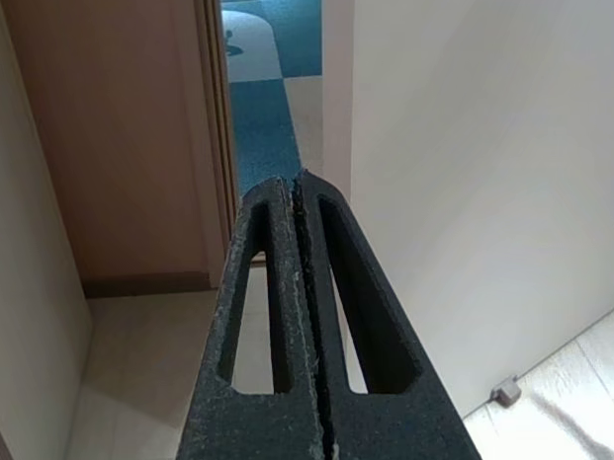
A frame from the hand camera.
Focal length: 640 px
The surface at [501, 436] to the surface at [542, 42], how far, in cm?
~58.8 centimeters.

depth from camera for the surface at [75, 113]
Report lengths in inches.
~40.7 inches.

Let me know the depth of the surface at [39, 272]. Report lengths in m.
~0.931 meters.

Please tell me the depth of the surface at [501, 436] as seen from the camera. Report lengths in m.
~0.995 meters.

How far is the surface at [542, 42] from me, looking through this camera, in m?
~0.684 meters.

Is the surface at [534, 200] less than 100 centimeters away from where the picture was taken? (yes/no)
Yes.

